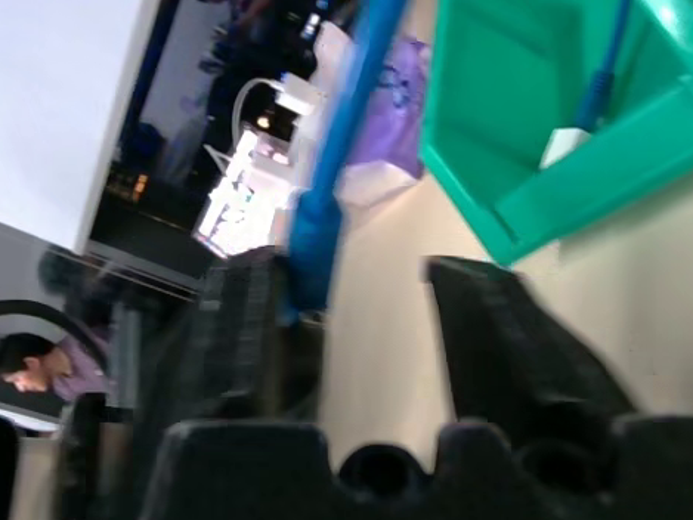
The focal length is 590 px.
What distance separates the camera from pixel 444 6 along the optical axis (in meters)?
0.309

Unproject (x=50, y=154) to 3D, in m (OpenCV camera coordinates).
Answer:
(-0.590, -0.211, 1.128)

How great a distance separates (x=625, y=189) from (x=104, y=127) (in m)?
1.042

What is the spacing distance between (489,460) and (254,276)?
0.045m

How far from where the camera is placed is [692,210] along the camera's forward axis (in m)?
0.217

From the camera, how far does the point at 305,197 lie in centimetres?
10.9

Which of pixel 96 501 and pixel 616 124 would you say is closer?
pixel 96 501

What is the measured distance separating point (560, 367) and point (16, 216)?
4.669 feet

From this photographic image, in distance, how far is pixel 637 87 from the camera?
0.887 ft

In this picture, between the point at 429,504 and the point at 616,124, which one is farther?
the point at 616,124

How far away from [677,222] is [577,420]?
177 millimetres

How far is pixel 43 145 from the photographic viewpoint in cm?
111.3

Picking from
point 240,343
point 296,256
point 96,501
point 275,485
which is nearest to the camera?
point 275,485

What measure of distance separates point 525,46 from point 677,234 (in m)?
0.145

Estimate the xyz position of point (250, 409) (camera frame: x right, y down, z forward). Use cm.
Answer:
(-1.3, 1.9, 7.5)

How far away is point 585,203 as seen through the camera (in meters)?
0.228

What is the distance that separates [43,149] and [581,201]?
1.148m

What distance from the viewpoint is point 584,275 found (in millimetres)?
255

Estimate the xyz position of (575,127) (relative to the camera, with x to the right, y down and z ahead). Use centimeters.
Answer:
(10.2, -5.9, 26.6)

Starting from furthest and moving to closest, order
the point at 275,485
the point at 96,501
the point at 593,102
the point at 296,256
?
the point at 593,102 → the point at 96,501 → the point at 296,256 → the point at 275,485

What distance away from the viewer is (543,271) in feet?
0.913

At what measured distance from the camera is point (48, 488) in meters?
0.160

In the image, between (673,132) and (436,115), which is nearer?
(673,132)
